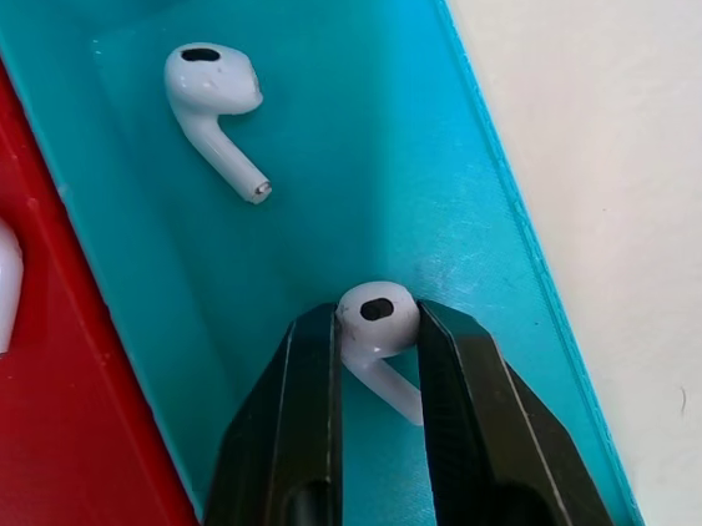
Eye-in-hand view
The distance from the camera to the earbuds @ column 377, row 320 is 9 cm.
Between the earbuds @ column 377, row 320 and the point at column 543, row 148, the distance is 6 cm.
The point at column 55, row 141 lies at roughly 8 cm from the camera.
